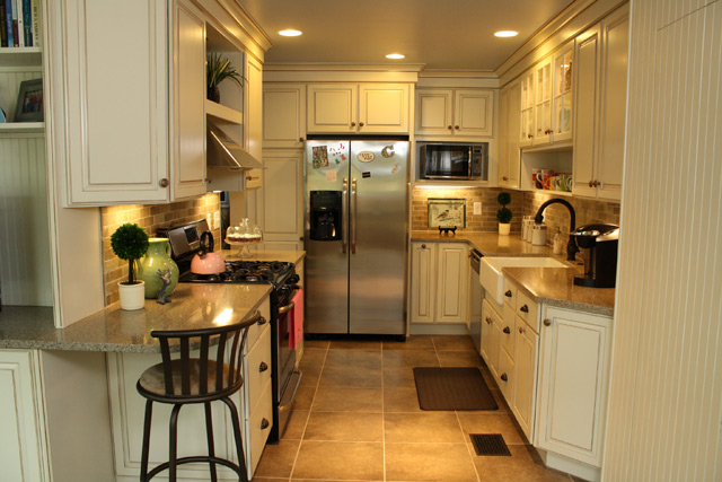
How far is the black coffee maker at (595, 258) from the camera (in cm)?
296.7
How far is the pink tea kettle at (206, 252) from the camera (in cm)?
316.4
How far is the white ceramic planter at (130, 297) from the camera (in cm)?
250.4
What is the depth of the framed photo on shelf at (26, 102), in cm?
241.2
